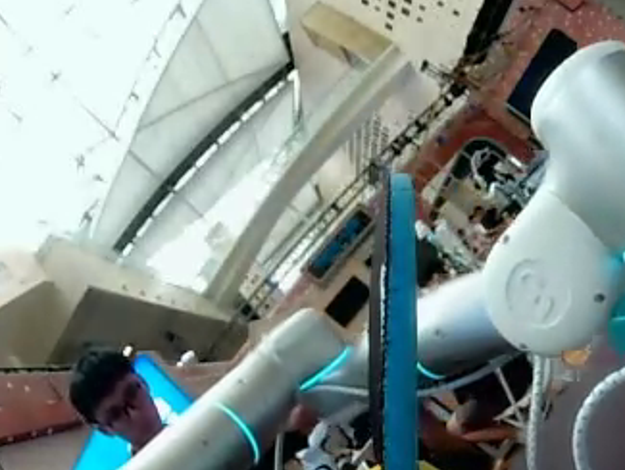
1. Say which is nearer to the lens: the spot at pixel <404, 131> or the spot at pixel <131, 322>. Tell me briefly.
The nearer one is the spot at pixel <131, 322>.
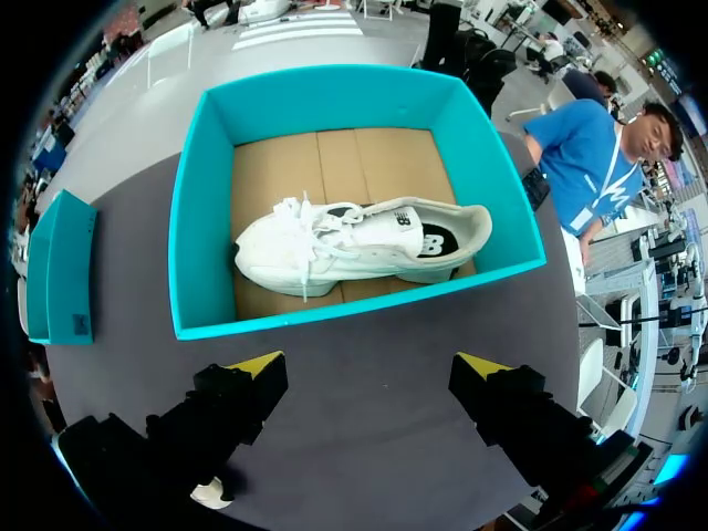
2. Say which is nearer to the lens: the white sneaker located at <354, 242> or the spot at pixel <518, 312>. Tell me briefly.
The nearer one is the white sneaker located at <354, 242>.
